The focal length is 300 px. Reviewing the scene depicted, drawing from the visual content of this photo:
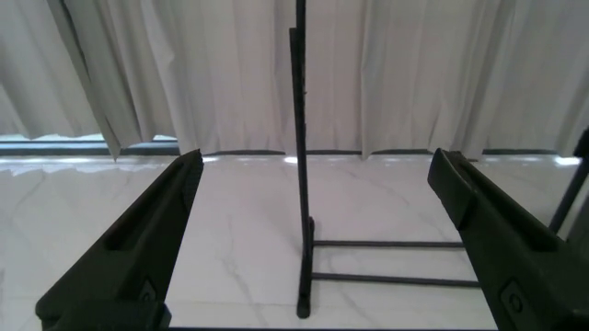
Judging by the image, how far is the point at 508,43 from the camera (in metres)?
1.221

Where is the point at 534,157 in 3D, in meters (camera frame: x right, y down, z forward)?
(1.251, -0.055, 1.538)

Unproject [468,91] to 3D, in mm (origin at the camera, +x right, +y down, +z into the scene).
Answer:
(823, -362, 1393)

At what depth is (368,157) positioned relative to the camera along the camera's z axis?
5.209ft

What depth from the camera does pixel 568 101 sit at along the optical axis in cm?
141.6

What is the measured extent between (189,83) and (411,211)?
3.891ft

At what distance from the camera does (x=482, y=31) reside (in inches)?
49.68

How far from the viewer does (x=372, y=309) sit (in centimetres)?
86.4

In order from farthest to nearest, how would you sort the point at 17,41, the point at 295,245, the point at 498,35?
1. the point at 17,41
2. the point at 498,35
3. the point at 295,245

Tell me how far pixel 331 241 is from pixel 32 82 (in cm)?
172.3

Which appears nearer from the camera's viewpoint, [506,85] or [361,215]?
[361,215]

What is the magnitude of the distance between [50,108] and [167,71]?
2.605 feet

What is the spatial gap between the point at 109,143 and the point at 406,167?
156.5 centimetres

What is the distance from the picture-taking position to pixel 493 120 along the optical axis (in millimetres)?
1474

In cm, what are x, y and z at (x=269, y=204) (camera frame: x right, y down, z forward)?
(-10.6, 15.9, 129.1)

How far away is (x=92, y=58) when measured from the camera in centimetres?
140.4

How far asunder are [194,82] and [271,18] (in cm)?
48.1

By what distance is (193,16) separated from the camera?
1.307 metres

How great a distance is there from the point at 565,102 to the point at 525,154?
0.292 metres

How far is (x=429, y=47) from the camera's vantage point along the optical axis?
1356 mm

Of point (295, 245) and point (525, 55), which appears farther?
point (525, 55)

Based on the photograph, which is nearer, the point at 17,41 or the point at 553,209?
the point at 553,209

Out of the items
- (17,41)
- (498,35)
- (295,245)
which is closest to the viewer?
(295,245)
